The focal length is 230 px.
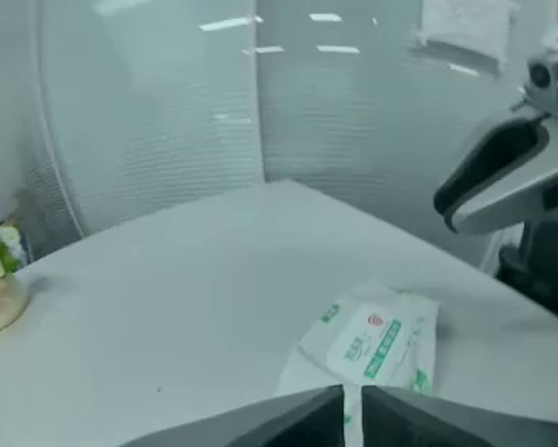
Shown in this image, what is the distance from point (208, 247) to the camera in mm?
475

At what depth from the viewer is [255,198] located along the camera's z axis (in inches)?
28.03

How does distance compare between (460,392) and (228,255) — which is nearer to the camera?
(460,392)

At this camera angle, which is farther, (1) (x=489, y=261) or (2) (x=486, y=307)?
(1) (x=489, y=261)

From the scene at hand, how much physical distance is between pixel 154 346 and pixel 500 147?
16.24 inches

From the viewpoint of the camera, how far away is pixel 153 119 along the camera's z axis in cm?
90.8

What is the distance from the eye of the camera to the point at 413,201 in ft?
2.733

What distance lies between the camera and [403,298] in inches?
9.16

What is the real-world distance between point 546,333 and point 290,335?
36.3 centimetres

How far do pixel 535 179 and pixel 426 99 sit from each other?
0.820m

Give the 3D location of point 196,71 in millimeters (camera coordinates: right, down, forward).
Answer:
(-311, -534, 801)

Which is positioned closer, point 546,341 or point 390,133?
point 546,341

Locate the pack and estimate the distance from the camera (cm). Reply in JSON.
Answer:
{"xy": [375, 339], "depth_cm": 20.0}

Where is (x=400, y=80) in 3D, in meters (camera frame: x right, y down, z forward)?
(0.371, -0.505, 0.679)

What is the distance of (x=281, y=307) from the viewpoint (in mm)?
300

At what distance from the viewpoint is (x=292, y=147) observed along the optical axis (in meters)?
0.860

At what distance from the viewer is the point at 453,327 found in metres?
0.216

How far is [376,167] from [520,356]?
0.772m
